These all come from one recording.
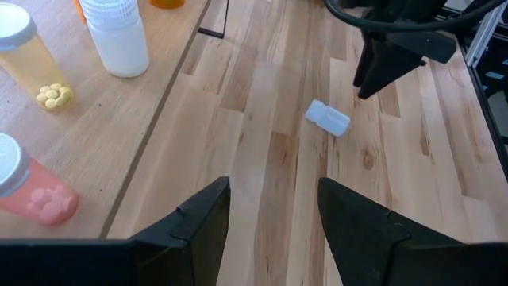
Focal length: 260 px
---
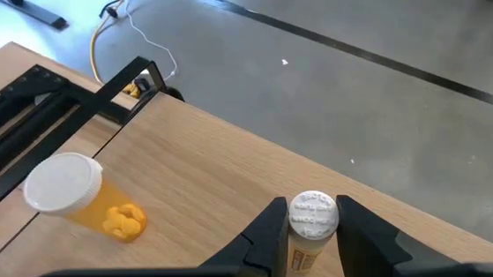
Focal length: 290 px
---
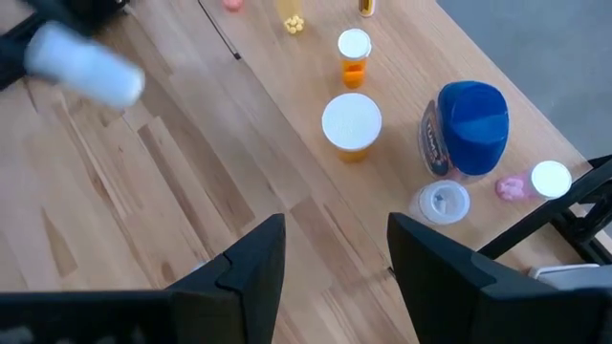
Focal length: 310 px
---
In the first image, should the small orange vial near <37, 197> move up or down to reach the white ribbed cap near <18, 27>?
Up.

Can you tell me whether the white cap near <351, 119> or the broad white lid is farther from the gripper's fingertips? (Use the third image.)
The broad white lid.

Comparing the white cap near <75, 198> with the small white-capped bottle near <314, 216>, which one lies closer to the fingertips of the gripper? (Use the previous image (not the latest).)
The small white-capped bottle.

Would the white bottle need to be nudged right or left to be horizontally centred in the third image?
Left.

